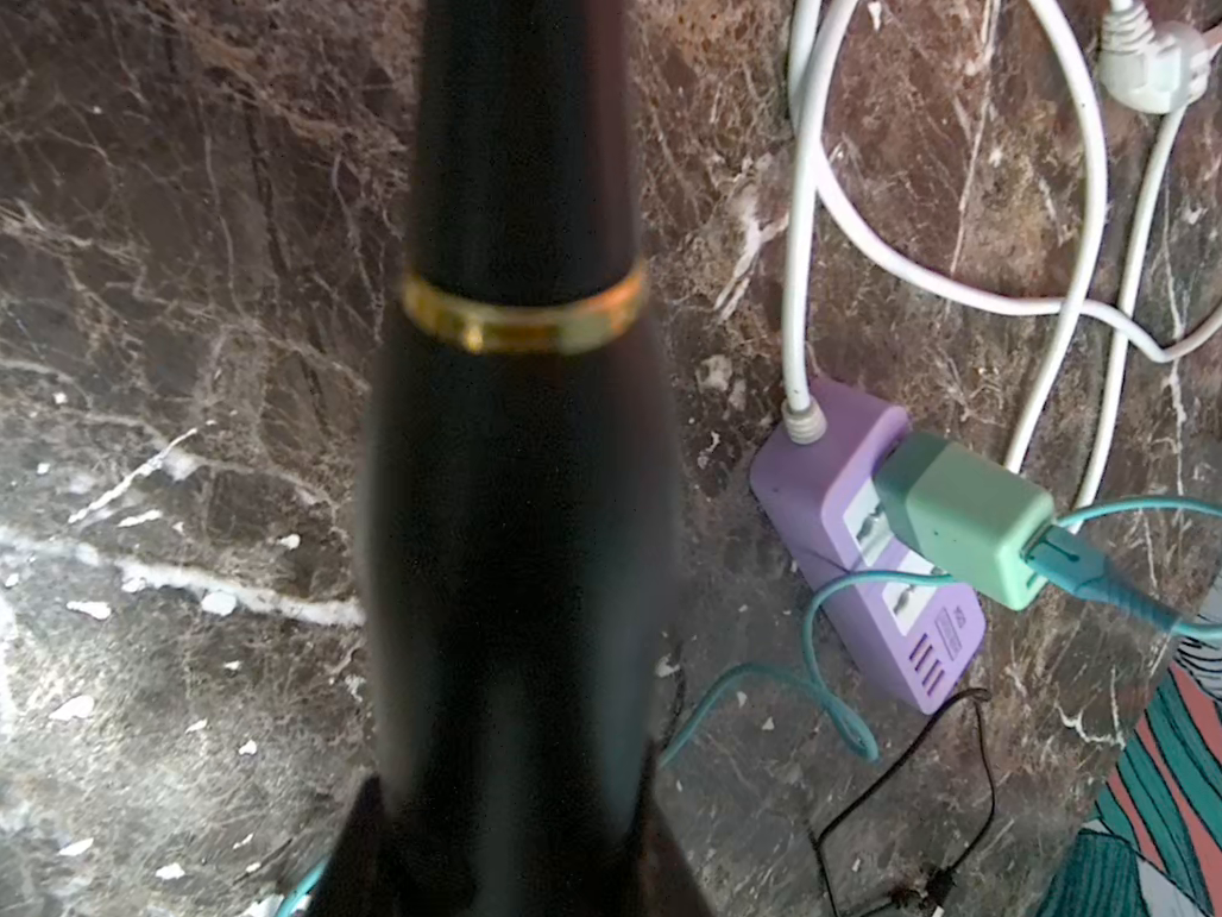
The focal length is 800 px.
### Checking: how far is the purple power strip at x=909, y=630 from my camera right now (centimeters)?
Approximately 31.8 centimeters.

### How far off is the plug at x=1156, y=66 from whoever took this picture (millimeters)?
Maybe 333 millimeters.

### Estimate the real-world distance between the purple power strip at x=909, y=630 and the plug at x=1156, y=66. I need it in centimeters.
approx 24.3 centimeters

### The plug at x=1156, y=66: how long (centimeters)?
4.8 centimeters, roughly.

